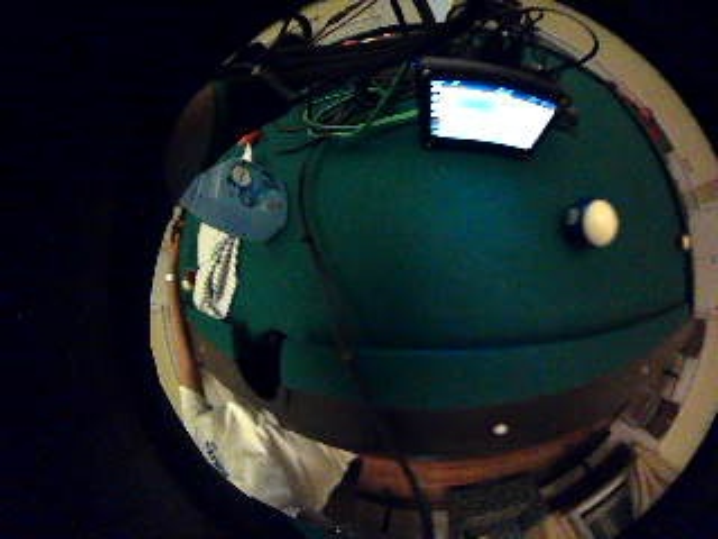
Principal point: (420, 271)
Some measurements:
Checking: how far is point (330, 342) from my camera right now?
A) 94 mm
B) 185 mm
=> B
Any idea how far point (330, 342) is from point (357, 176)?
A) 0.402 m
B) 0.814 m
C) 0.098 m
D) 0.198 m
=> D
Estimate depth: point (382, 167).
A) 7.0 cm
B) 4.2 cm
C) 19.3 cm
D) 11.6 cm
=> C
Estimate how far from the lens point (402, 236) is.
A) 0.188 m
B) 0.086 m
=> A
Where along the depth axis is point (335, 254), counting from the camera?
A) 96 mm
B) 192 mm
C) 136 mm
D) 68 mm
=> B
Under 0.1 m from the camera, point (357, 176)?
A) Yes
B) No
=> B
